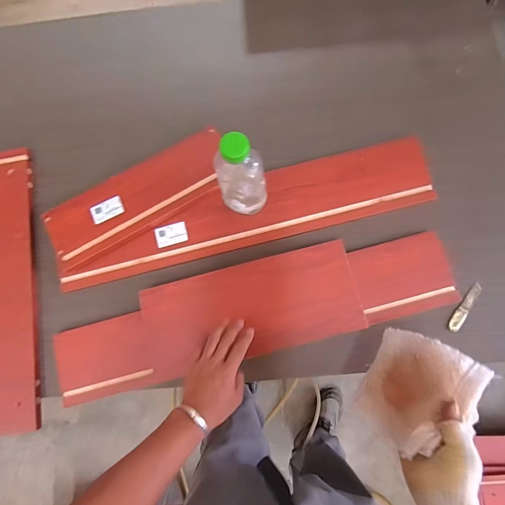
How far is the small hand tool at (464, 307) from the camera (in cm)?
59.2
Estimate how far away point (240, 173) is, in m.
0.502
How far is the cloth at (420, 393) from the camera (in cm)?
46.1
